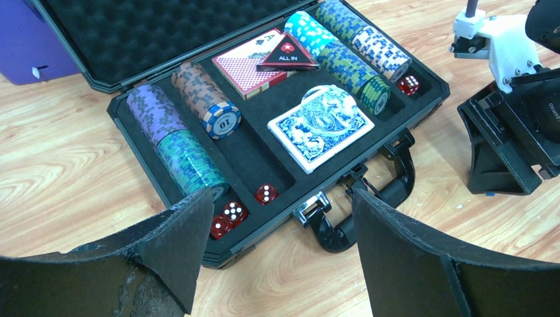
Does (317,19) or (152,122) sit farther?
(317,19)

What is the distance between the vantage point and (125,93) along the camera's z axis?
298 millimetres

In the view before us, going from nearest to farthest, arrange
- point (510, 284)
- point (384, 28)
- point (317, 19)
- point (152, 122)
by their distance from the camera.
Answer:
point (510, 284) < point (152, 122) < point (317, 19) < point (384, 28)

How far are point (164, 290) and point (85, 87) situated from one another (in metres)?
0.378

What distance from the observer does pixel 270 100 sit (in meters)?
0.306

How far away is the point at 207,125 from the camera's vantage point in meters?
0.280

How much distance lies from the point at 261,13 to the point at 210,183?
244mm

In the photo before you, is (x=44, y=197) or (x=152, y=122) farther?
(x=44, y=197)

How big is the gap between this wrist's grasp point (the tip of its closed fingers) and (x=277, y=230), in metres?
0.138

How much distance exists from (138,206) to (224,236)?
119mm

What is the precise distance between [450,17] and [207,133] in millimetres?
457

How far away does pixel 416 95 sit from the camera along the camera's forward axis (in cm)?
34.3

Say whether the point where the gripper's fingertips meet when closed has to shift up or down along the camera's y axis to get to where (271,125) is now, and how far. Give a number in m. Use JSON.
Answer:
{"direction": "up", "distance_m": 0.054}

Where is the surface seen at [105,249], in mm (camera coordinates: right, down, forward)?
(-45, 22, 71)

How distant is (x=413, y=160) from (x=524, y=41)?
15.3 centimetres

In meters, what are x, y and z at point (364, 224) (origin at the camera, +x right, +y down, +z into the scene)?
(0.036, 0.028, 0.127)

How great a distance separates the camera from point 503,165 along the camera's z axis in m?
0.277

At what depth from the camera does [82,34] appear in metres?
0.292

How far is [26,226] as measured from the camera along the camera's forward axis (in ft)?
0.931

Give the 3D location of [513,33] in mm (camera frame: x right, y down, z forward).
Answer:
(202, -113, 250)

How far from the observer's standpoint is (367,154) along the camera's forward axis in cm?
28.2

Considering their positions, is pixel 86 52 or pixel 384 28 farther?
pixel 384 28

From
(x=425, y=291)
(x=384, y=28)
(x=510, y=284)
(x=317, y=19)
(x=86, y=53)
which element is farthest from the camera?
(x=384, y=28)

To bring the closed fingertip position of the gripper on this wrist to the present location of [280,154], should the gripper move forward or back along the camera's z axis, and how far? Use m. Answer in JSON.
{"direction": "forward", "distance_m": 0.128}

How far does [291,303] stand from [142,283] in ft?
0.734

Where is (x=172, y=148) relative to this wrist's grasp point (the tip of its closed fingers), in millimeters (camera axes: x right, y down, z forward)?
(-100, -29, 108)

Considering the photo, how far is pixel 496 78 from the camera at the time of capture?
9.97 inches
